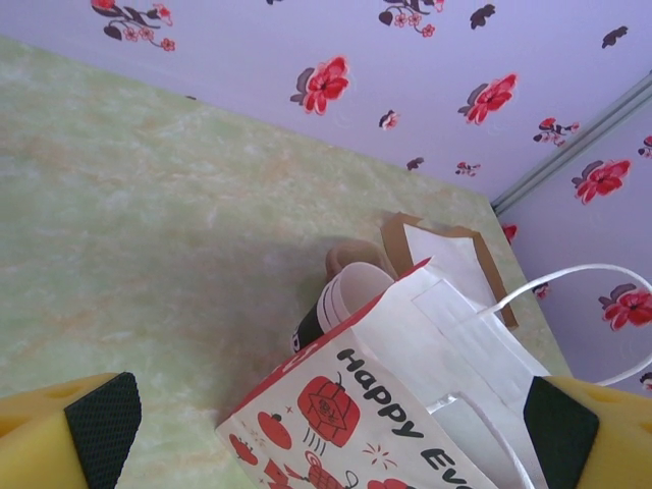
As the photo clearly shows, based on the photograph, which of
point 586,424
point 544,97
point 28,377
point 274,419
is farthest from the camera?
point 544,97

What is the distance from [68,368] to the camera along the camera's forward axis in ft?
1.236

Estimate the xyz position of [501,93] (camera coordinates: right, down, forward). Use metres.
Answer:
(0.341, -0.293, 0.773)

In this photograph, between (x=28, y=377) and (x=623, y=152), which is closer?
(x=28, y=377)

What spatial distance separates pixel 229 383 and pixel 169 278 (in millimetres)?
144

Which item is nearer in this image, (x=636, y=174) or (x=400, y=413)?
(x=400, y=413)

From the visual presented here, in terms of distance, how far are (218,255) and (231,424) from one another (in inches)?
8.89

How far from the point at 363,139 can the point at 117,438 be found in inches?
30.82

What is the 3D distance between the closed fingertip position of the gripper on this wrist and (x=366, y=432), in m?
0.187

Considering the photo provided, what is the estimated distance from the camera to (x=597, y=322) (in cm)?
82.1

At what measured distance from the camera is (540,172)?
961 mm

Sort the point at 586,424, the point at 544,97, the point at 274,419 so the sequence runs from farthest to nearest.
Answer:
the point at 544,97
the point at 274,419
the point at 586,424

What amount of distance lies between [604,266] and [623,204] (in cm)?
13.4

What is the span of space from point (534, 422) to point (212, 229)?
1.663ft

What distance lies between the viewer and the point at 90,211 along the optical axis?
476mm

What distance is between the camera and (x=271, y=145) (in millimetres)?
717

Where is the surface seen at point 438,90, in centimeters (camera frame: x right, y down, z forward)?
(21.1, -28.8, 74.6)

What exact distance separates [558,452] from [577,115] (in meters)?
0.966

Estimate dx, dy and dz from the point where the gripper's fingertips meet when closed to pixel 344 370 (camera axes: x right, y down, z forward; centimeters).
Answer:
(1.0, 4.8, 15.0)

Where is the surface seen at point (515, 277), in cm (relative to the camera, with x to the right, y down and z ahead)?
(42.0, 7.4, 88.1)

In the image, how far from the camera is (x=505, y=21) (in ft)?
2.147

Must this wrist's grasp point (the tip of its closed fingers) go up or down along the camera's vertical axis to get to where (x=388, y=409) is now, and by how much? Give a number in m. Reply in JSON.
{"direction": "down", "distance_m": 0.068}

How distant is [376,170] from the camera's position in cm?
84.0

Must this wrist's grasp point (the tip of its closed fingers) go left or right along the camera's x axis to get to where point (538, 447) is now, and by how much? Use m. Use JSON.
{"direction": "right", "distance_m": 0.046}

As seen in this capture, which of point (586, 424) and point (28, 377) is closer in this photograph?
point (586, 424)

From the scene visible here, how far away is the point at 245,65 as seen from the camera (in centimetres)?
65.0

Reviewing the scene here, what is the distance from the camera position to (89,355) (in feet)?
1.284
